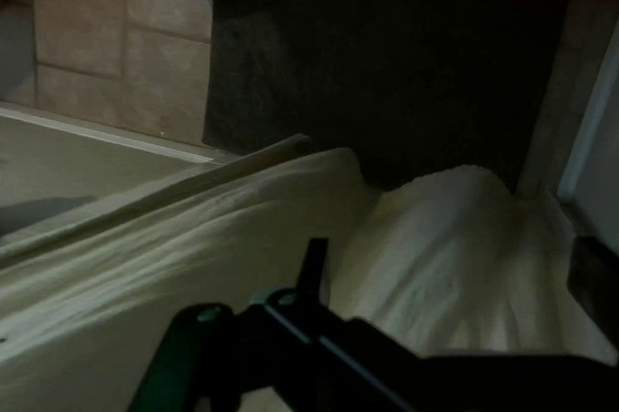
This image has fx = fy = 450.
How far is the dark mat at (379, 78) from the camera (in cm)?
115.5
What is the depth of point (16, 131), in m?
1.18
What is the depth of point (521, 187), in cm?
114.9
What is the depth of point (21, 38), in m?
1.28
